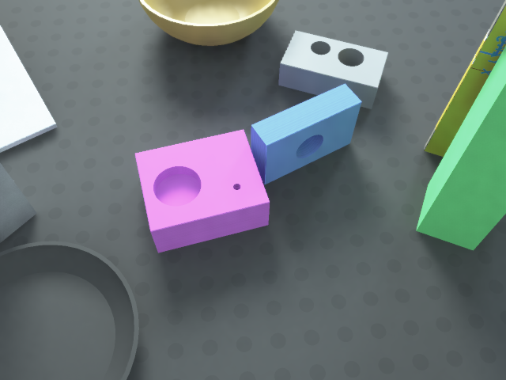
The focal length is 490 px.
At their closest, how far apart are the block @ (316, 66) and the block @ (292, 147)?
Approximately 3.0cm.
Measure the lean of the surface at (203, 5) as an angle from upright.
Approximately 90°.
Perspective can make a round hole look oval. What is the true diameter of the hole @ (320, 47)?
Approximately 1.8cm.
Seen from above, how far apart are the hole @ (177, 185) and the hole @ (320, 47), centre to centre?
Approximately 19.4cm.
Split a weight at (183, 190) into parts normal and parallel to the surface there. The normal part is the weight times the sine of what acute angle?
Approximately 90°.
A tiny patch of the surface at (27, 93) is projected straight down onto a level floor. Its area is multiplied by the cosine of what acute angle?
Approximately 17°.
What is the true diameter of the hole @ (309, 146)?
Approximately 2.6cm.
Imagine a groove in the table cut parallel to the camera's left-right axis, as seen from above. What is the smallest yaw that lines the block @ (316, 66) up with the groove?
Approximately 20°.
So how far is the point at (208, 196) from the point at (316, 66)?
Approximately 16.6cm.
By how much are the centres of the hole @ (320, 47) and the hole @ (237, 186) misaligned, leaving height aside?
Approximately 17.2cm.
